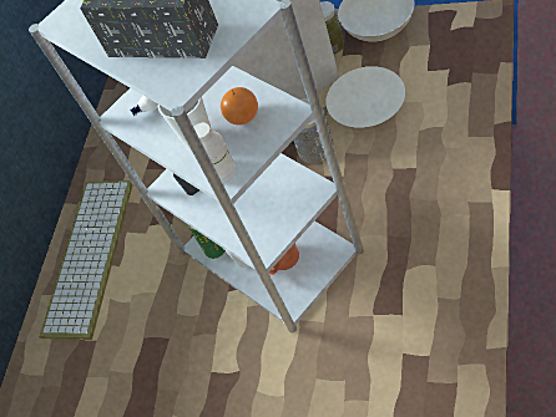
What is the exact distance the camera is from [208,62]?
114.7cm

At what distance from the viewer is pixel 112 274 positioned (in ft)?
6.137

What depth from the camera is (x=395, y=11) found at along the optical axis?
211.2cm

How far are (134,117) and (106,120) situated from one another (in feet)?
0.180

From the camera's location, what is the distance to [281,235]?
1.516 meters

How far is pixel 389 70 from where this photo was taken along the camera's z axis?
6.530ft

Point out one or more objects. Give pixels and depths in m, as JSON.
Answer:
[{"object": "bowl", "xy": [377, 10], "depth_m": 2.136}, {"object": "keyboard", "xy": [87, 262], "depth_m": 1.888}, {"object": "box", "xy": [151, 15], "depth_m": 1.104}]

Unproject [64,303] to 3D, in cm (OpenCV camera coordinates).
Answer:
(-49.8, 22.1, 184.0)

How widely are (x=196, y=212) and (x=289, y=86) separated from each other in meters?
0.514

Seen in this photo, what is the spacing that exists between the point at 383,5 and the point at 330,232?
70.8 cm

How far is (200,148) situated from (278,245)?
1.282 ft

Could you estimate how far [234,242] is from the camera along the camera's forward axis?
153.4 centimetres

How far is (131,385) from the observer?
1693 millimetres

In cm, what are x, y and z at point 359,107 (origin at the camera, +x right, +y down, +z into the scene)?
(20.0, -24.7, 196.7)

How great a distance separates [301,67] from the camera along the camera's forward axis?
127.1cm

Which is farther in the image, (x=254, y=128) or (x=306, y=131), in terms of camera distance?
(x=306, y=131)
